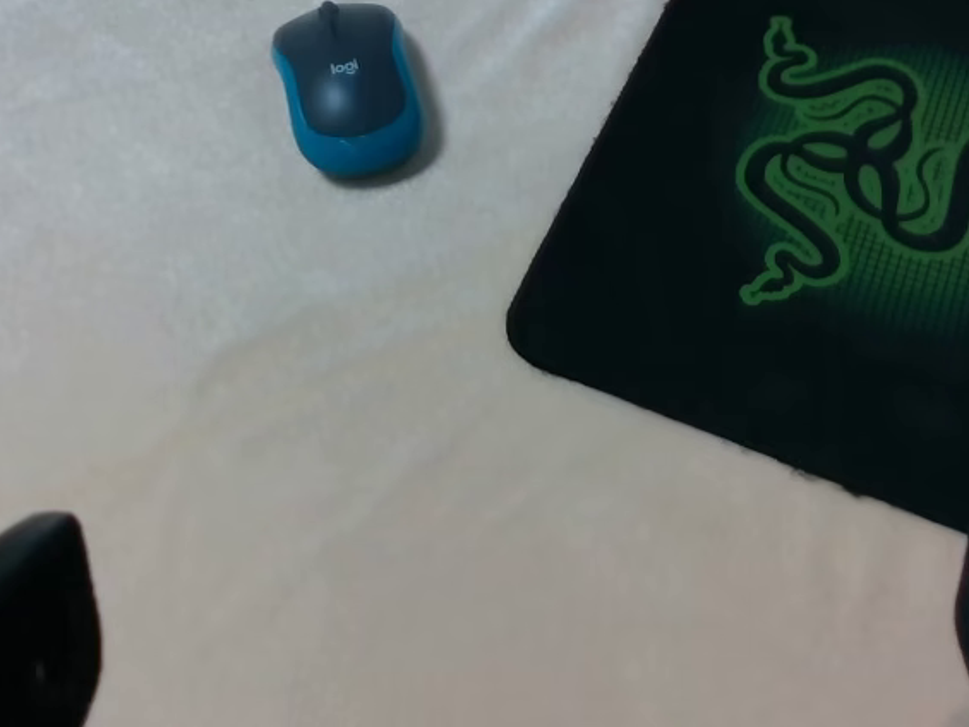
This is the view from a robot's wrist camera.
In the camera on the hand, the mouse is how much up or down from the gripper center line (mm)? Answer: 9 mm up
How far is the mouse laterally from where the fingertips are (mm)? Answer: 59 mm to the left
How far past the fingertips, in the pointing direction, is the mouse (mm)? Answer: Approx. 325 mm
